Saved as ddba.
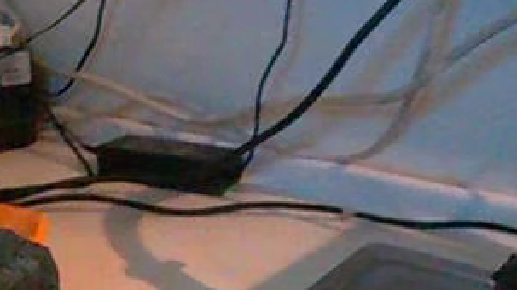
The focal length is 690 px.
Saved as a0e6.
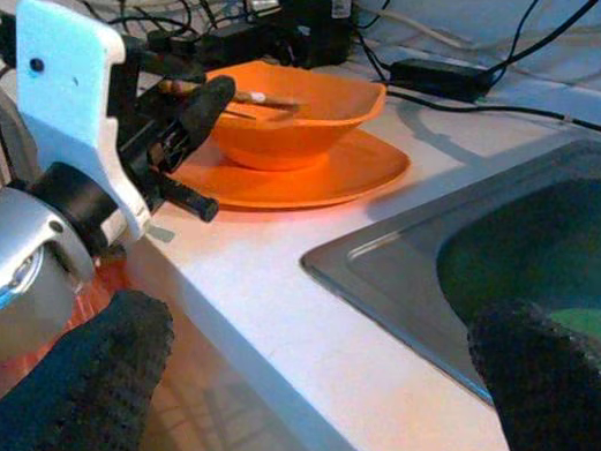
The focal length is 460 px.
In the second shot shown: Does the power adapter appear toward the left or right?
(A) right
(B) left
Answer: (A) right
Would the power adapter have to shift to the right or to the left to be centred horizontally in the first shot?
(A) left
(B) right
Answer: (B) right
